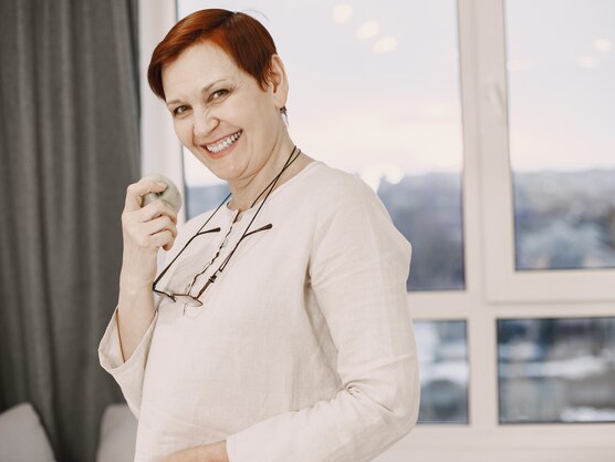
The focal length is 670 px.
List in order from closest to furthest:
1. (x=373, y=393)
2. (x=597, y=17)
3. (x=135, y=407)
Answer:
1. (x=373, y=393)
2. (x=135, y=407)
3. (x=597, y=17)

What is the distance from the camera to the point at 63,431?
230cm

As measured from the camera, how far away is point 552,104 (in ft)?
7.23

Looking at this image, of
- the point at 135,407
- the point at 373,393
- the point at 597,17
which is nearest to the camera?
the point at 373,393

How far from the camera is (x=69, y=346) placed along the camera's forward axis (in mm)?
2248

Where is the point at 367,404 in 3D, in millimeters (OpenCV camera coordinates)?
(79, 228, 879)

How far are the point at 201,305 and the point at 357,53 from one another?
4.86 feet

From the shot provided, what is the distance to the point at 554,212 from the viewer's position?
223 cm

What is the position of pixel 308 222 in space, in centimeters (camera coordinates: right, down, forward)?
(0, -1, 96)

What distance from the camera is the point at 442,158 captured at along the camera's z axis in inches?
89.0

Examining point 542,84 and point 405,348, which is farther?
point 542,84

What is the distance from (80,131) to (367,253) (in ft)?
5.30

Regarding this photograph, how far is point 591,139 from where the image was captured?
2.20 meters

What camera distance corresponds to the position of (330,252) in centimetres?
92

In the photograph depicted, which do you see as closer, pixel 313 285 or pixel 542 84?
pixel 313 285

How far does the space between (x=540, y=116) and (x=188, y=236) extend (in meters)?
1.42

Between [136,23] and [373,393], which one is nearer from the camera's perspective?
[373,393]

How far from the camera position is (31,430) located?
6.94 ft

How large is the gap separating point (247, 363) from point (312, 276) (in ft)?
0.52

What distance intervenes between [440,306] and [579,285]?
0.45 m

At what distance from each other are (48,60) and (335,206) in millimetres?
1630

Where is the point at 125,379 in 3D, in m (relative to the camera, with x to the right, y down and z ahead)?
(-0.31, 0.25, 1.16)

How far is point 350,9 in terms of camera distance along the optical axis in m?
2.27
